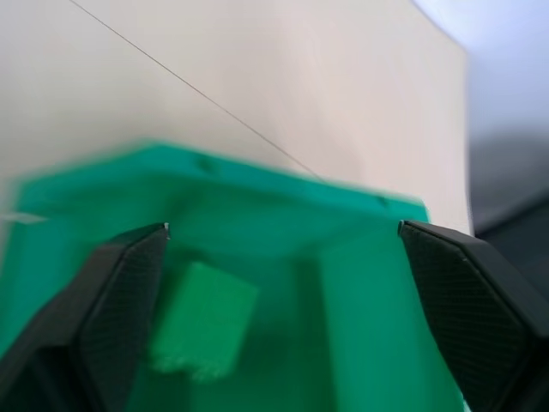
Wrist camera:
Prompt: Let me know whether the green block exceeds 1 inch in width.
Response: Yes

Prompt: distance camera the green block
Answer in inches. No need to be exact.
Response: 6 inches

